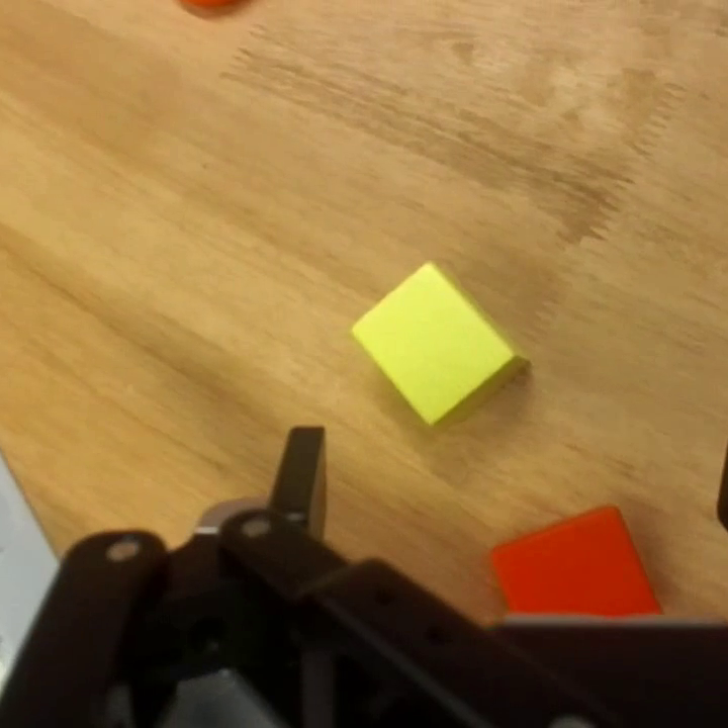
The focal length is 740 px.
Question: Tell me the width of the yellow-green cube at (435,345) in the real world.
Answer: 0.029 m

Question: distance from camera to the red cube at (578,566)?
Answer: 0.173 m

